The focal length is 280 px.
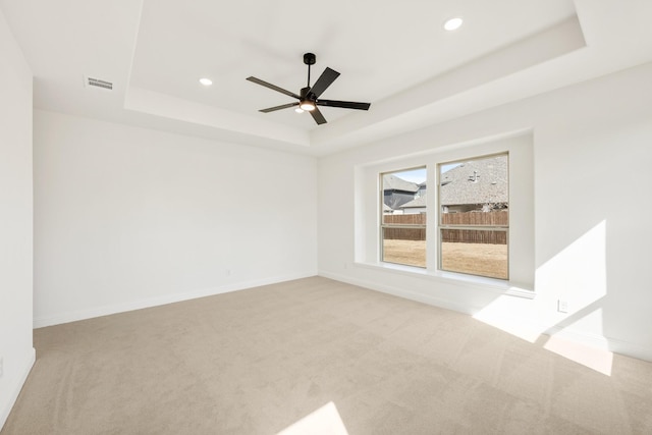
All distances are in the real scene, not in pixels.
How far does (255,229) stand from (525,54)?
14.9 ft

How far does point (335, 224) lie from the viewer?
5.82 m

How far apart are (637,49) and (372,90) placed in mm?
2362

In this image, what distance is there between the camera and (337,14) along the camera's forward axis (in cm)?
224

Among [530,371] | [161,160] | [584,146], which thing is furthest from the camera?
[161,160]

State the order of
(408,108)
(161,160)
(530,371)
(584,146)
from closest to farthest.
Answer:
(530,371)
(584,146)
(408,108)
(161,160)

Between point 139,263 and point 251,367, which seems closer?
point 251,367

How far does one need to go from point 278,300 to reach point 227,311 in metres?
0.81

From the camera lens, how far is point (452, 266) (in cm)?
432

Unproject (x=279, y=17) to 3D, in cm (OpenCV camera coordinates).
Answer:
(-38, -165, 228)

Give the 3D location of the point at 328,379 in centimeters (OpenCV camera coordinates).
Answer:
(2, 131, 224)

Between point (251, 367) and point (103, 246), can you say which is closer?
point (251, 367)

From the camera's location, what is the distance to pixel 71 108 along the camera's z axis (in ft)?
11.0

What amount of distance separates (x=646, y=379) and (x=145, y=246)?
18.5 feet

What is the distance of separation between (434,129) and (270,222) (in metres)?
3.34

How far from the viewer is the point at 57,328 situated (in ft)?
10.8

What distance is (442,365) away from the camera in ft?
7.98

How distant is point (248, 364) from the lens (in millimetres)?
2475

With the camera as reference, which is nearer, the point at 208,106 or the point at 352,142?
the point at 208,106

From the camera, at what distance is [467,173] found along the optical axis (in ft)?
13.4

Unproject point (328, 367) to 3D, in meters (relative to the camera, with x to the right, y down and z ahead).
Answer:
(0.02, 1.31, 2.42)

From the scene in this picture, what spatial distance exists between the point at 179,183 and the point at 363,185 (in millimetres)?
3288

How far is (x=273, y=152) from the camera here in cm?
550
